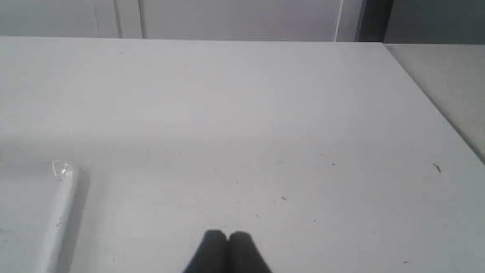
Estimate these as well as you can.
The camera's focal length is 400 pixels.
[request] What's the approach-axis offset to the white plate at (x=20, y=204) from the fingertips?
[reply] 8.8 in.
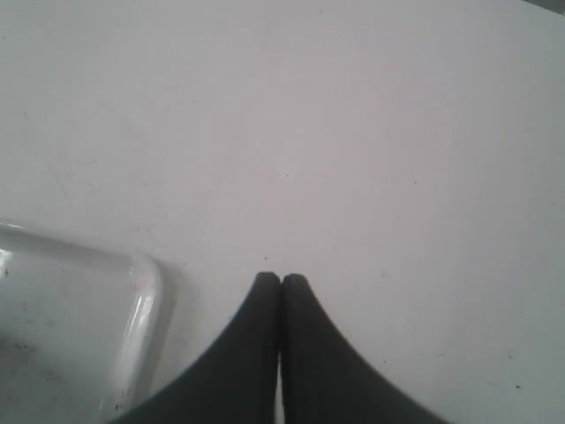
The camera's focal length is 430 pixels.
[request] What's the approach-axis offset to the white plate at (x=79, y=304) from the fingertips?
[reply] 6.1 in.
